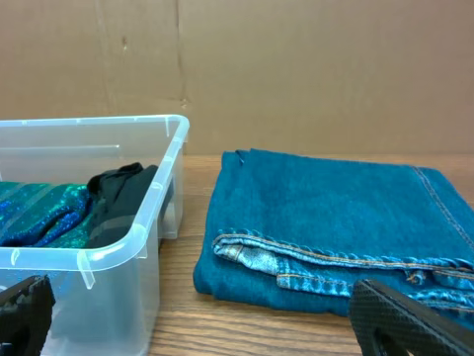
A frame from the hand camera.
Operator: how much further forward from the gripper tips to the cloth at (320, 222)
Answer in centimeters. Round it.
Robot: It's 22 centimeters.
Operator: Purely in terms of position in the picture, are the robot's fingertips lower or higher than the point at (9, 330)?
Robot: In the picture, the robot's fingertips appear higher than the point at (9, 330).
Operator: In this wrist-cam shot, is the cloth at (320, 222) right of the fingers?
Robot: Yes.
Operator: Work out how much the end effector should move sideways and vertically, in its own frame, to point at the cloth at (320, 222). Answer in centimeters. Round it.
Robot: Move the gripper 13 centimeters to the right and 12 centimeters down.
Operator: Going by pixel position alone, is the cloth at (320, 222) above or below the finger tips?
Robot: In the picture, the cloth at (320, 222) is above the finger tips.
